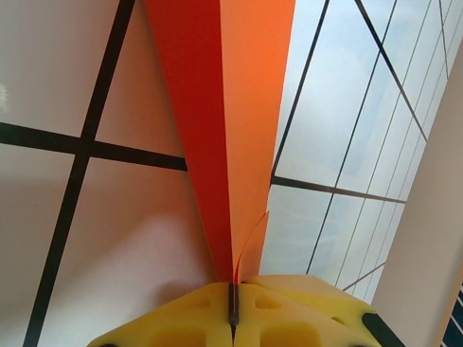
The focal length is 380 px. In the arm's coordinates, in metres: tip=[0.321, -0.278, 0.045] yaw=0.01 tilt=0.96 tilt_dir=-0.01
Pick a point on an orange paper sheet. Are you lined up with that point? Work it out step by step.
Orange paper sheet: pixel (230, 79)
Where the gripper would land if it went straight down: (137, 250)
Error right in the image ~ 0.020 m
Error up in the image ~ 0.050 m
Image right, in the arm's axes = (cos(yaw), sin(yaw)) = (cos(0.01), sin(0.01)) = (1.000, 0.010)
Image up, in the arm's axes = (-sin(yaw), cos(yaw)) = (-0.010, 1.000)
Move = error right * image right + error up * image up = 0.020 * (1.000, 0.010) + 0.050 * (-0.010, 1.000) = (0.019, 0.050) m
New position = tip + move = (0.321, -0.278) + (0.019, 0.050) = (0.340, -0.228) m
Distance to move = sqrt(0.019**2 + 0.050**2) = 0.053 m
Lined up (within 0.02 m)? 0.053 >= 0.02, so no
